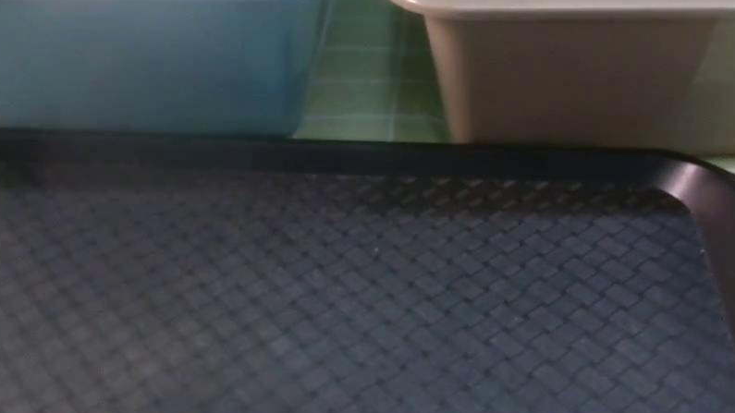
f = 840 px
Say the depth of the spot at (393,276). Answer: 0.345 m
Distance of the spot at (365,4) from the lens? Answer: 0.566 m
How far away from the viewer does the spot at (251,158) sit? Answer: 0.411 m
What's the distance from my viewpoint to the spot at (371,170)? Answer: 0.403 m
what is distance of the spot at (404,26) to the camera Answer: 0.535 m
dist the spot at (671,75) to the spot at (251,158)? Answer: 0.196 m
